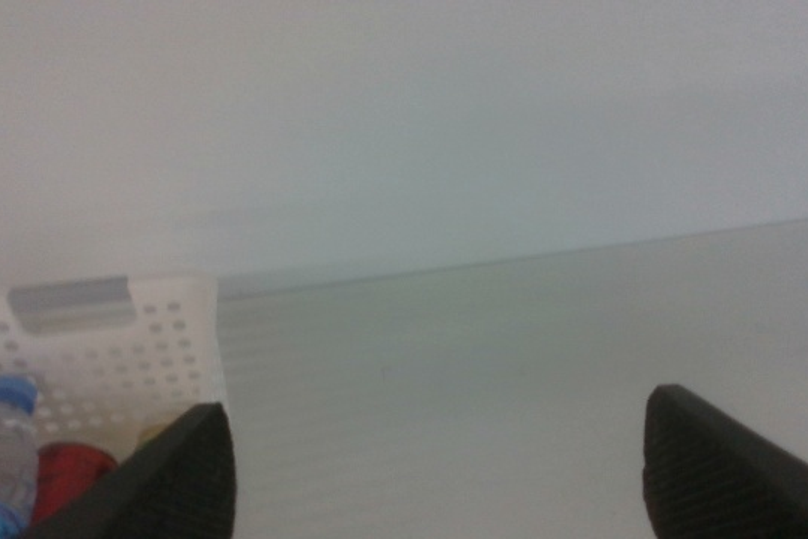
the blue cap at pixel (11, 390) approach depth from the gripper tips	11 inches
lateral and vertical fingertip move to the red can at pixel (74, 463)	Left by 9 inches, then down by 8 inches
left/right shift for the blue cap at pixel (11, 390)	Left by 10 inches
the red can at pixel (74, 463) offset from the gripper tips along pointing direction	10 inches
